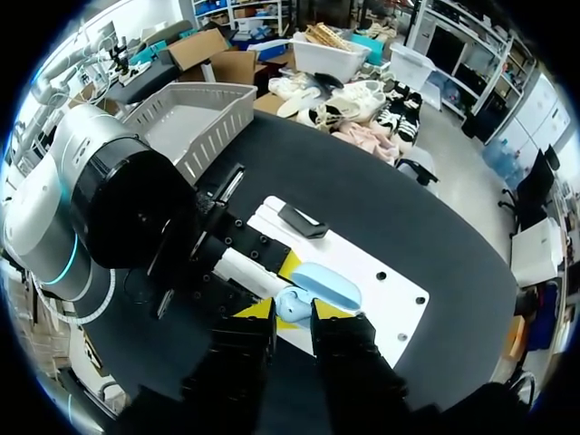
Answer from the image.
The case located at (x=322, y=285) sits one hundred seven millimetres from the camera.
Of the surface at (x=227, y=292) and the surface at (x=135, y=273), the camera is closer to the surface at (x=227, y=292).
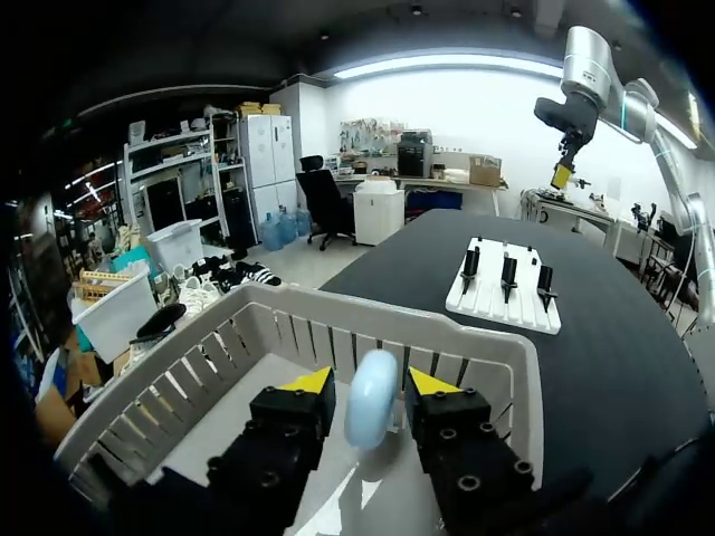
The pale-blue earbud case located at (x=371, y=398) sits eighty-nine millimetres from the camera.
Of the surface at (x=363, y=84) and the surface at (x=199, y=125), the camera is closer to the surface at (x=199, y=125).
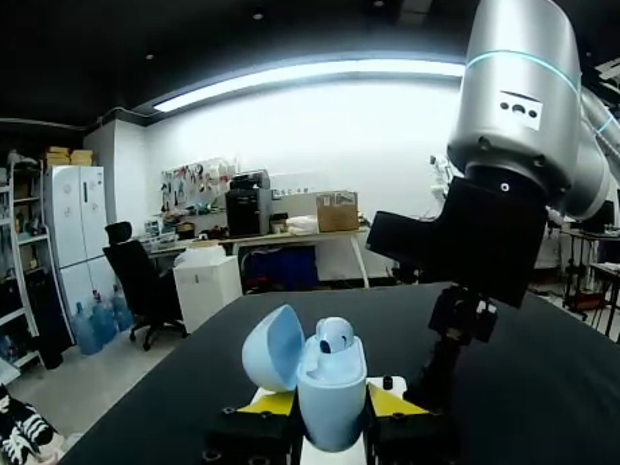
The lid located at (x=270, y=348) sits ninety millimetres from the camera.
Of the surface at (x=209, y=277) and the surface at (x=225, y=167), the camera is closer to the surface at (x=209, y=277).
